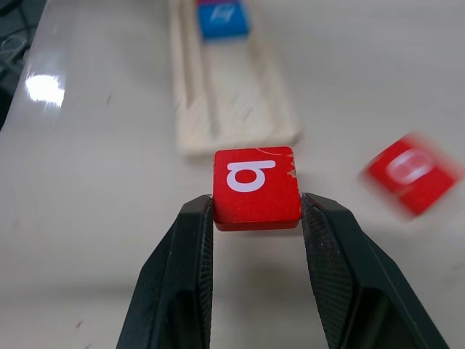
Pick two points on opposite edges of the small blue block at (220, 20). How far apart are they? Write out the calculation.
Real span ≈ 3.2 cm
Edges: (199, 22), (247, 18)
Apparent span = √((247 − 199)² + (22 − 18)²) = 48 px
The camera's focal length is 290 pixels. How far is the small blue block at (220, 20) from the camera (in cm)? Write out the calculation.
Distance from the camera = focal length × real span / apparent span = 290 × 3.2 / 48 = 19.3 cm
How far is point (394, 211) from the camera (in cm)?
13.1
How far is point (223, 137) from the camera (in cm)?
15.1
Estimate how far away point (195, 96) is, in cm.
16.7
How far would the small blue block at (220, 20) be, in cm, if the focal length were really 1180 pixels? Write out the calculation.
Distance from the camera = focal length × real span / apparent span = 1180 × 3.2 / 48 = 78.7 cm
